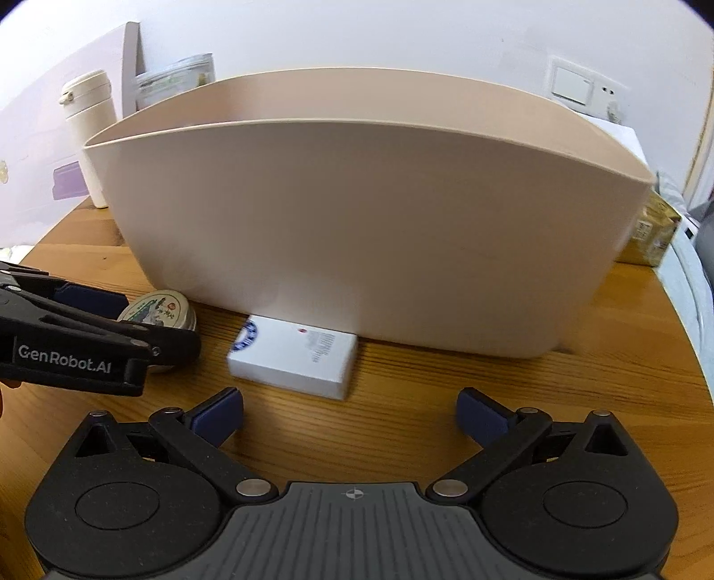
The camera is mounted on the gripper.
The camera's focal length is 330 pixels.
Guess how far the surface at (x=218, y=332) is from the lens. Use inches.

It's roughly 7.1 in from the lens.

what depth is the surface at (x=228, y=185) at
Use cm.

I'd estimate 10.8 cm.

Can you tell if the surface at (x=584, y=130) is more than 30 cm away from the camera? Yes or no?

No

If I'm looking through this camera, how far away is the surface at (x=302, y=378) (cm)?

Roughly 14.6 cm.

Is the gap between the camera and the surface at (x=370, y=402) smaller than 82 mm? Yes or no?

No

